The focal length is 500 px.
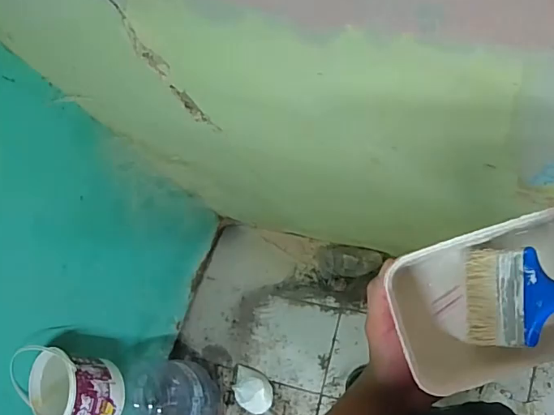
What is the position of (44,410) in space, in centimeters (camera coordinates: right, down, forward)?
(-60.3, 44.6, 106.0)

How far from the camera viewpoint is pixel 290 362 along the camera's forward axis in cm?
150.0

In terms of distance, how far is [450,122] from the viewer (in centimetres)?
64.8

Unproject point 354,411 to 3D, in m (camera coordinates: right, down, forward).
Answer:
(0.061, 0.172, 0.395)

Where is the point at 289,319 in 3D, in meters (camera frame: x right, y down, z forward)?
(0.034, 0.347, 1.543)

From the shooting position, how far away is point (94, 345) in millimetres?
1395

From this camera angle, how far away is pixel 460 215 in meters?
0.98

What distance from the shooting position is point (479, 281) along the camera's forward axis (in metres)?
0.37

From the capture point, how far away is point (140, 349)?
4.744 feet

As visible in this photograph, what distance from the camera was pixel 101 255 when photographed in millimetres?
1208

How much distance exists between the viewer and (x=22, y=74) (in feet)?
2.84

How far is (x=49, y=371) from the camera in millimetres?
1159
